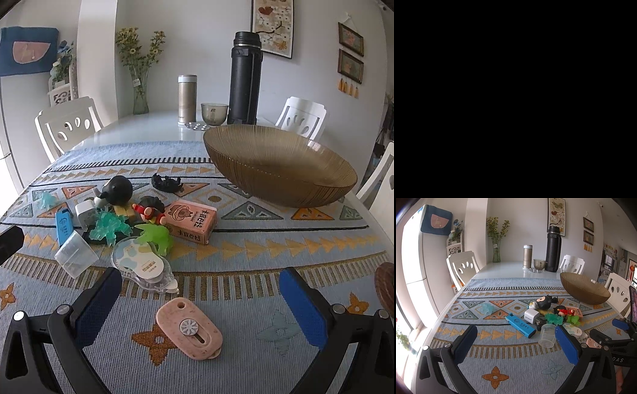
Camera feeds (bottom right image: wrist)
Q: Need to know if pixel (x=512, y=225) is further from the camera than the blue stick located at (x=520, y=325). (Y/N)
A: Y
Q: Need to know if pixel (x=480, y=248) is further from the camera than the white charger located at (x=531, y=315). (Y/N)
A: Y
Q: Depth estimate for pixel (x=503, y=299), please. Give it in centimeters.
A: 31.0 centimeters
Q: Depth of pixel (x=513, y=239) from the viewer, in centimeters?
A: 88.9 centimeters
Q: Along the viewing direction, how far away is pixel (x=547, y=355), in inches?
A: 5.7 inches
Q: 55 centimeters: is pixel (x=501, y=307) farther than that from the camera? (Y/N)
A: N
